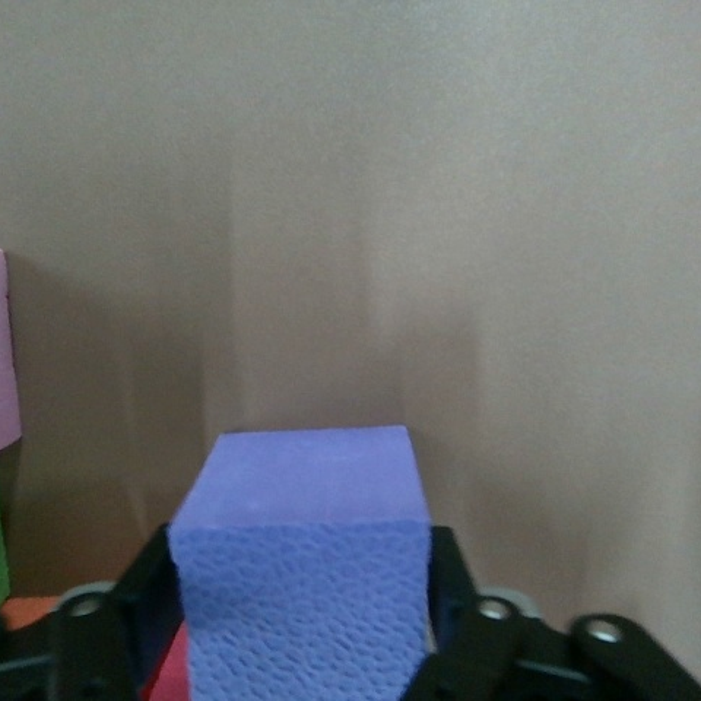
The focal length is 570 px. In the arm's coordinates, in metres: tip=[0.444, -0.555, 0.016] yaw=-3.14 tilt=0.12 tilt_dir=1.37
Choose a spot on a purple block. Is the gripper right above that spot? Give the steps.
Purple block: at (301, 577)
Where the gripper would land: (305, 570)
Offset right in the image ≈ 0.003 m
Offset up in the image ≈ 0.021 m
Image right, in the arm's axes = (cos(yaw), sin(yaw)) = (cos(-3.14), sin(-3.14)) = (-1.000, -0.002)
Image up, in the arm's axes = (-sin(yaw), cos(yaw)) = (0.002, -1.000)
Move = offset right × image right + offset up × image up = 0.003 × (-1.000, -0.002) + 0.021 × (0.002, -1.000) = (-0.003, -0.021) m
Goal = tip + move = (0.444, -0.555) + (-0.003, -0.021) = (0.441, -0.576) m
Distance to move = √((-0.003)² + (-0.021)²) = 0.021 m
Lined up (within 0.02 m)? 0.021 ≥ 0.02, so no
